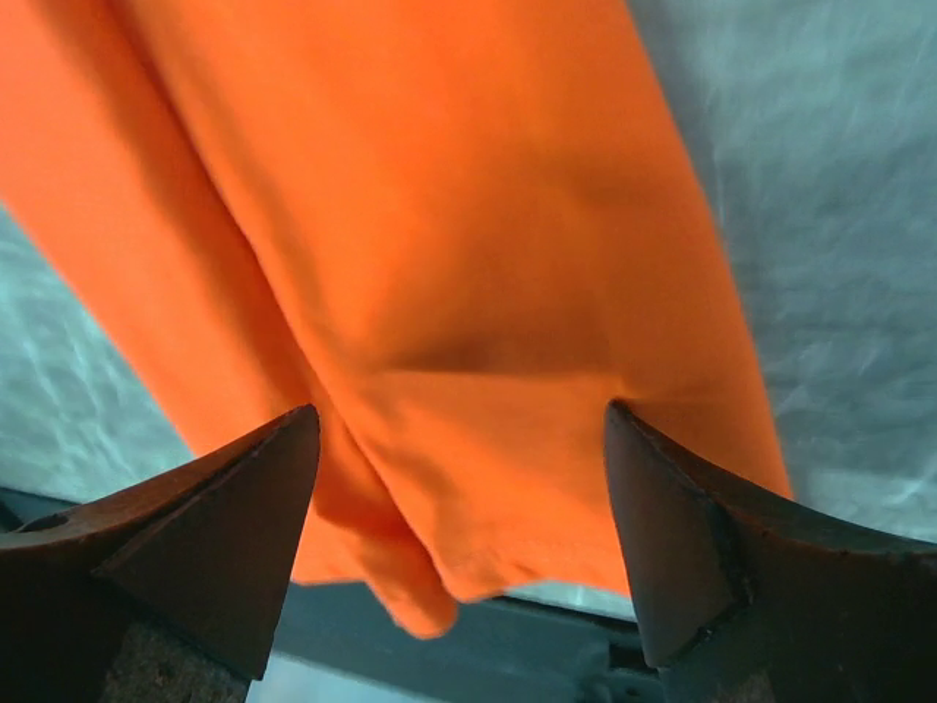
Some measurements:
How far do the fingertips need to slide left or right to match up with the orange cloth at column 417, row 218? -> left 0.009 meters
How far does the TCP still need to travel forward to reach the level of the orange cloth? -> 0.024 meters
